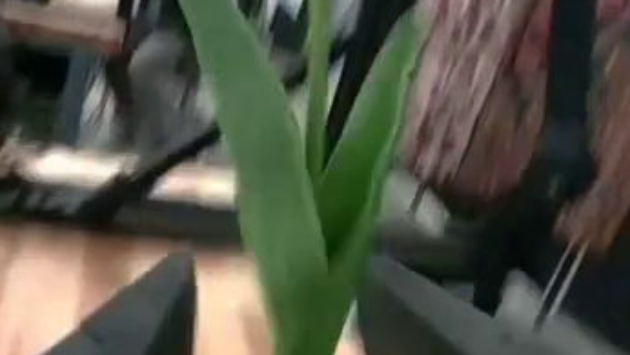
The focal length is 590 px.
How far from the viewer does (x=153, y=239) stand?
21.94 inches

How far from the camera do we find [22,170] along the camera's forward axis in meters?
0.56

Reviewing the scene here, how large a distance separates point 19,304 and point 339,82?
0.33 metres

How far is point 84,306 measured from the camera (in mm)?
435

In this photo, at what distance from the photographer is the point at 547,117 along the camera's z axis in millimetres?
674

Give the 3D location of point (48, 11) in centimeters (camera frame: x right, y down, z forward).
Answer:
(-70.3, -44.0, 147.6)

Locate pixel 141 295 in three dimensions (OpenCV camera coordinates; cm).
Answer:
(-2.5, 1.7, 8.1)

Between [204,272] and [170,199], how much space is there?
109 millimetres

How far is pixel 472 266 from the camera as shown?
70.0 cm

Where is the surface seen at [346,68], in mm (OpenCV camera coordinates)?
(26, -97, 533)

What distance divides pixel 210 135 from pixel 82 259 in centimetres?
15.7

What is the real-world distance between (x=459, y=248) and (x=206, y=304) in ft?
1.13

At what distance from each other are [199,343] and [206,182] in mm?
268

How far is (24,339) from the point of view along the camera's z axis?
1.254 ft

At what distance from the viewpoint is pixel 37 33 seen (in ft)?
4.39

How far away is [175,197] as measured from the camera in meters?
0.62

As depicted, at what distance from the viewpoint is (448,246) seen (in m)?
0.71
